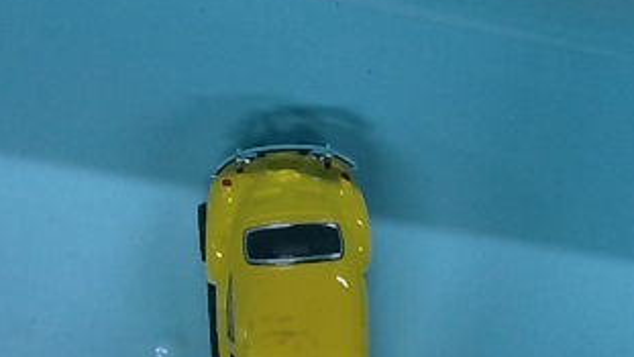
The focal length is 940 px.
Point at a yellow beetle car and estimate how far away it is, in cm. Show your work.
Position in the image: (282, 219)
Opposite edges: (210, 333), (367, 323)
Size in the image = √((367 - 210)² + (333 - 323)²) = 157 px
True size ≈ 4.3 cm
Depth = focal length × true size / size in the image = 940 × 4.3 / 157 = 25.7 cm
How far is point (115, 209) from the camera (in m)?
0.27
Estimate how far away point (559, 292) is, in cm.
29.2
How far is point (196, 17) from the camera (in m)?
0.26
